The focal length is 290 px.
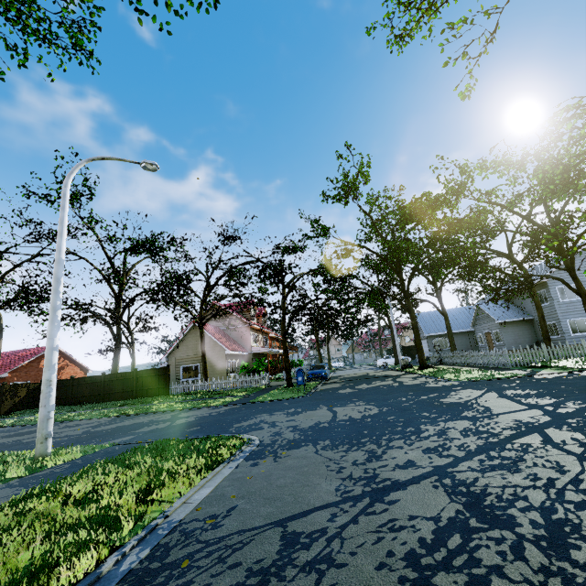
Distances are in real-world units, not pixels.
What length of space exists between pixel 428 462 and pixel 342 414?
15.1ft

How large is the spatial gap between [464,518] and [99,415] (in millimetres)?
18601

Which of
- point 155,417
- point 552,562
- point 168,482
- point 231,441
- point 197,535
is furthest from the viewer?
point 155,417

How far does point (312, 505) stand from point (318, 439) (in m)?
2.85

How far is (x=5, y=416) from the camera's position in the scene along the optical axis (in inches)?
869

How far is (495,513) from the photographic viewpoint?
8.93ft

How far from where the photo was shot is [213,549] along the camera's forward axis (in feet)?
8.73

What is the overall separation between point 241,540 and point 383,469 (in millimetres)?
2195

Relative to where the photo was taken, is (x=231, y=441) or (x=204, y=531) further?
(x=231, y=441)

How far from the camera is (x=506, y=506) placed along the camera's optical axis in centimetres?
281

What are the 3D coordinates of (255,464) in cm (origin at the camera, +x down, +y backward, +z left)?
(288, -491, 62)

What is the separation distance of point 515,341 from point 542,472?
3234 centimetres

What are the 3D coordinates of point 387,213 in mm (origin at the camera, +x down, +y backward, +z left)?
(-5795, -21438, -6934)

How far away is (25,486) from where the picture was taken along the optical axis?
4.99 meters

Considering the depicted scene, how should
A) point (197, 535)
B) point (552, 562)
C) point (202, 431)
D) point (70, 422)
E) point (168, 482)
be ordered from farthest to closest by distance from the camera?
point (70, 422) > point (202, 431) > point (168, 482) > point (197, 535) > point (552, 562)

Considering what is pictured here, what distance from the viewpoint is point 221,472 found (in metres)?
4.69

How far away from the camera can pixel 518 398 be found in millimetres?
7926

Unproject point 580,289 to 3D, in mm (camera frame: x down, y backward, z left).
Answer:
(-163, -14898, -14642)

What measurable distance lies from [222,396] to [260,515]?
53.7 ft

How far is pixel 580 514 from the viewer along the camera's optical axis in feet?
8.43

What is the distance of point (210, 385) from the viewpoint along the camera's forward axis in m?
24.8

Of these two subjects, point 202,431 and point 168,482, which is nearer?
point 168,482
